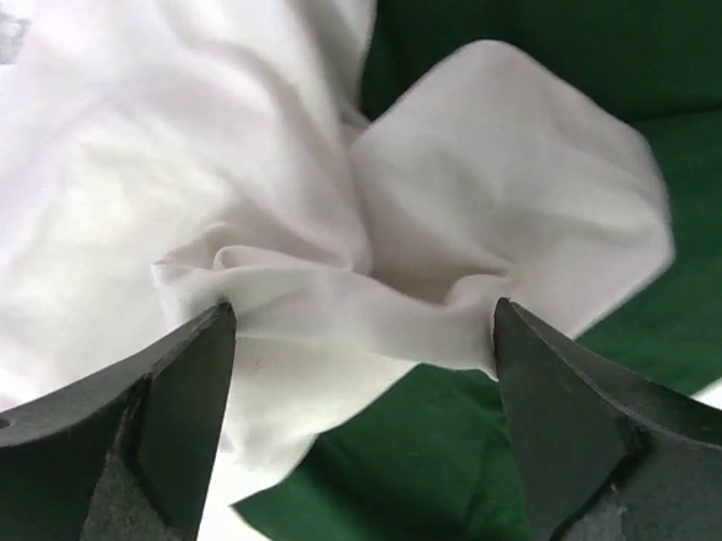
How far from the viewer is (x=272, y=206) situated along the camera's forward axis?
0.16 meters

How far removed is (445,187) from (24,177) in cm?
14.2

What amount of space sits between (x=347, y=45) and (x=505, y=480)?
185 mm

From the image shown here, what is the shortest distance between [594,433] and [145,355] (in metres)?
0.08

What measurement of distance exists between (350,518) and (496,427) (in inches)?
2.82

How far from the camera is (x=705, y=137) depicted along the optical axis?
173 millimetres

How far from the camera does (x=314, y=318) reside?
0.482 ft

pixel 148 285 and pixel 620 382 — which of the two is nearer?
pixel 620 382

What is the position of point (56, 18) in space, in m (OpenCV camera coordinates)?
(-0.100, -0.083, 0.185)

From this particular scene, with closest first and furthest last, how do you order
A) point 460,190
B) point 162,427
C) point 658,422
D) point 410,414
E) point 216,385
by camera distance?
point 658,422
point 162,427
point 216,385
point 460,190
point 410,414

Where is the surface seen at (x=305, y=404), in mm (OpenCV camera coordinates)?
(-17, 42, 180)

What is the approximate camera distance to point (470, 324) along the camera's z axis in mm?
150

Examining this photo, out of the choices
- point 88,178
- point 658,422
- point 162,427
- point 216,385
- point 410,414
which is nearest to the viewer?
point 658,422

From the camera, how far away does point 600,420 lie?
0.08 meters

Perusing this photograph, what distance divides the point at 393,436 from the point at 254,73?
16.1cm

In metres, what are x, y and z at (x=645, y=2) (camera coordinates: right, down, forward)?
(0.084, -0.080, 0.164)

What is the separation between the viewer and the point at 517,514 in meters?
0.25

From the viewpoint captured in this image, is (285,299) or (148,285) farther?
(148,285)

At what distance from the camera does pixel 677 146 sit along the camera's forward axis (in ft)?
0.58

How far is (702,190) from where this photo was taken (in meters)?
0.18

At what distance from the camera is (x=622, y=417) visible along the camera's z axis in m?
0.08

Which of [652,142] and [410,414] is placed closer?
[652,142]

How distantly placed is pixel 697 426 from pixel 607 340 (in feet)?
0.47
